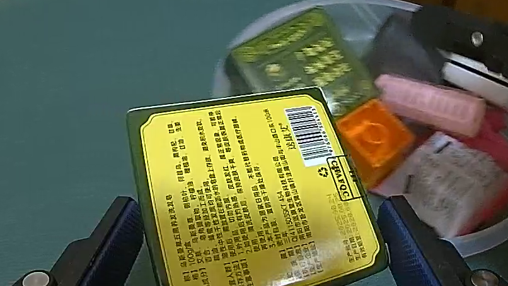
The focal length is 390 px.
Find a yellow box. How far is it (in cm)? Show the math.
Pixel: (258, 203)
Edges: (145, 223), (355, 169)
Span in pixels = sqrt((355 - 145)^2 + (223 - 169)^2) = 217 px
True span ≈ 5.7 cm
Distance = focal length * true span / span in pixels = 390 * 5.7 / 217 = 10.2 cm
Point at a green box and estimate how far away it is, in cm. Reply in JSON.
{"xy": [305, 61], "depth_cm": 19.2}
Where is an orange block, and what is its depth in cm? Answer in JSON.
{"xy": [375, 149], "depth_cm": 19.4}
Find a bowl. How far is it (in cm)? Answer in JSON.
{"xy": [507, 228], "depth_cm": 17.5}
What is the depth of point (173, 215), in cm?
9.4
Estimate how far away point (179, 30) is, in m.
0.275
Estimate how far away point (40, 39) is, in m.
0.257
